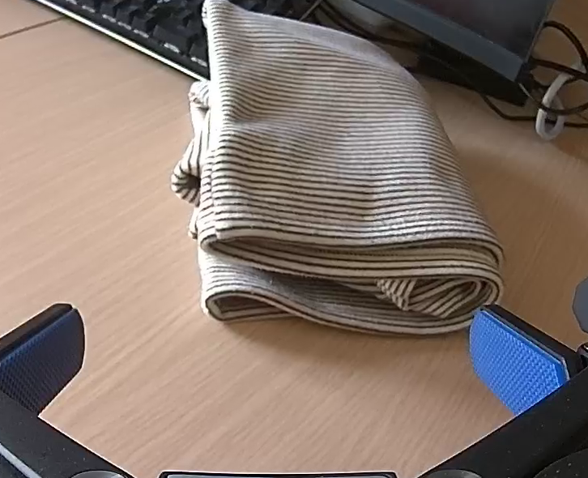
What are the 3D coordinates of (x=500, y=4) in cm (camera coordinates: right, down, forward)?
(13.8, -15.1, 36.3)

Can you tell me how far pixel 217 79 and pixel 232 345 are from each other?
14.2 centimetres

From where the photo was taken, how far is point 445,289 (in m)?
0.301

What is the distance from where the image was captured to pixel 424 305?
1.000 feet

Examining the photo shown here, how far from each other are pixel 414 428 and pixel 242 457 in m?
0.083

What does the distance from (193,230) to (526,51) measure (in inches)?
9.44

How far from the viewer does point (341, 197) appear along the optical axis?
0.290 m

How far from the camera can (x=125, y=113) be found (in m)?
0.411

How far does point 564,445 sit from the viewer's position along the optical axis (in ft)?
0.247

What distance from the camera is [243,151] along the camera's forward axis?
0.940 feet

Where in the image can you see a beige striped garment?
(330, 172)

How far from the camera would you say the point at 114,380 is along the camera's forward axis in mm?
265

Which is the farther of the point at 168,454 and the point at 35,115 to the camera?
the point at 35,115

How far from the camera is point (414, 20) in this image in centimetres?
40.8

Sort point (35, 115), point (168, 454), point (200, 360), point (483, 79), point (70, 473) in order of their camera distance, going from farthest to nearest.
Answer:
point (483, 79)
point (35, 115)
point (200, 360)
point (168, 454)
point (70, 473)

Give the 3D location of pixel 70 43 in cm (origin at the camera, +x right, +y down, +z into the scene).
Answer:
(-18.7, -15.9, 46.3)

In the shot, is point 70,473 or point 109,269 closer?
point 70,473

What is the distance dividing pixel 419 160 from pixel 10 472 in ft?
0.899
